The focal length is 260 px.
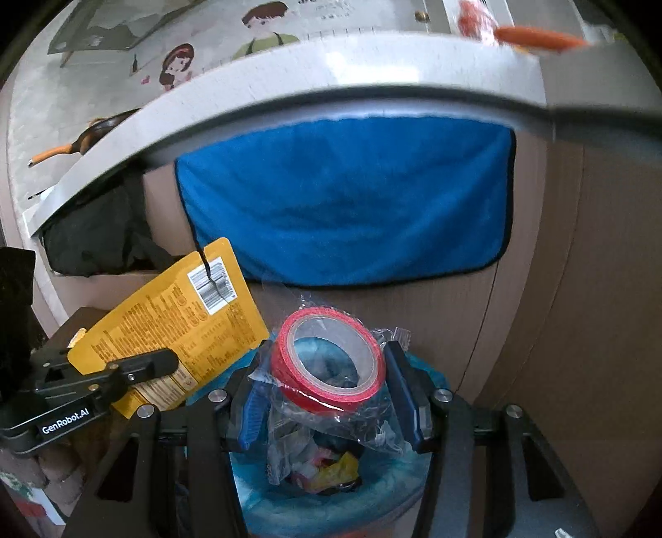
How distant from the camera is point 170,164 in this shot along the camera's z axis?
245 mm

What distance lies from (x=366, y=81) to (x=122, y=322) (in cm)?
25.1

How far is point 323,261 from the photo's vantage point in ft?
0.85

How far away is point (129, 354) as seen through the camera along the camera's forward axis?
126mm

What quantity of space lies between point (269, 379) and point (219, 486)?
5.3cm

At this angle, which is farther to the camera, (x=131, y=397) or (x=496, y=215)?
(x=496, y=215)

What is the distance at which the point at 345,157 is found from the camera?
0.20m

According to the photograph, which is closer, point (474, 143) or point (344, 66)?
point (344, 66)

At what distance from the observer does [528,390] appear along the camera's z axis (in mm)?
208

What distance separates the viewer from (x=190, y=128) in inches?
8.12

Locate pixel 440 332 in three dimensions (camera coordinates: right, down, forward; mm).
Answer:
(141, 66, 298)

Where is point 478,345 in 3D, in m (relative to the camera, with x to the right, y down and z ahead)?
(0.205, 0.090, 0.300)

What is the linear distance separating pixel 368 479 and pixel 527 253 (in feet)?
0.92

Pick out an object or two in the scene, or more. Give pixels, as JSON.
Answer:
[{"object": "bin", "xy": [331, 509]}, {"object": "clear plastic bag", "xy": [327, 356]}]

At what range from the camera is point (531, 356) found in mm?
214

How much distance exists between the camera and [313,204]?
0.761 feet

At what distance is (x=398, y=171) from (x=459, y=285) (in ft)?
0.47

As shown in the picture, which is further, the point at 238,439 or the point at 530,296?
the point at 530,296
